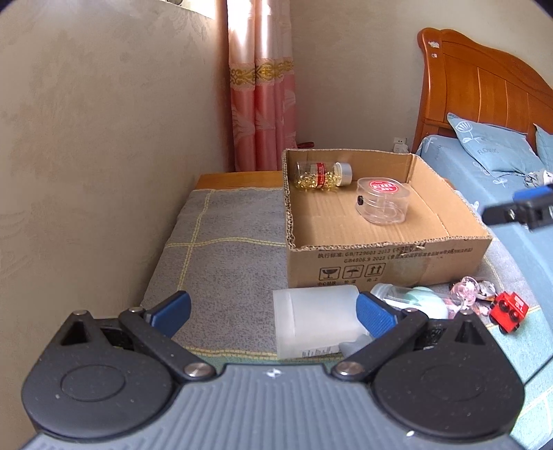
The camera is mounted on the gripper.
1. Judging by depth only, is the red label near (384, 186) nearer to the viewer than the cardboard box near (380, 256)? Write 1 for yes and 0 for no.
0
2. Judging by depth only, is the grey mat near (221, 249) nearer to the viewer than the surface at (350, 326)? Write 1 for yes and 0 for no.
0
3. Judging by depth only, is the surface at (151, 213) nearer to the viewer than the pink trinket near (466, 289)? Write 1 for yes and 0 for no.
0
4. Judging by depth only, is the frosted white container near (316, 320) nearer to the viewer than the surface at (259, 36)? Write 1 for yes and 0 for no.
1
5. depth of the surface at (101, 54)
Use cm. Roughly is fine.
About 17 cm
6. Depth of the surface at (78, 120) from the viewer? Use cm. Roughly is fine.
About 17 cm
